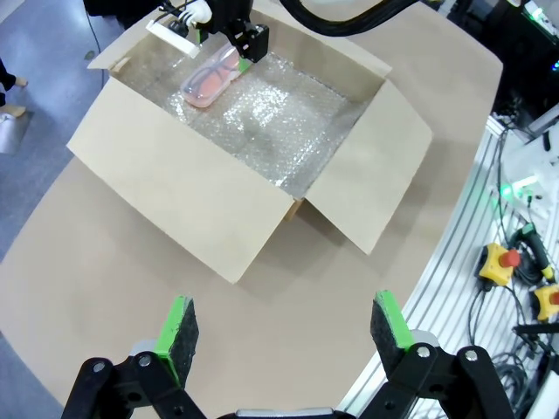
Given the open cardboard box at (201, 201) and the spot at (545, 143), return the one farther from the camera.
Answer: The spot at (545, 143), it's more distant.
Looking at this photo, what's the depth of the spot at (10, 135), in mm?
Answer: I'd estimate 1342 millimeters.
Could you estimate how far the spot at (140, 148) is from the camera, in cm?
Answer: That's 39.9 centimeters.
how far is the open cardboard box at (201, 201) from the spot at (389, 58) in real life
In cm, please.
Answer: Straight line: 50.4 centimeters.
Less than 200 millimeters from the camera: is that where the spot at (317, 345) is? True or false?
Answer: False.
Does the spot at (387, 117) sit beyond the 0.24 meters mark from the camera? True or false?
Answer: True.
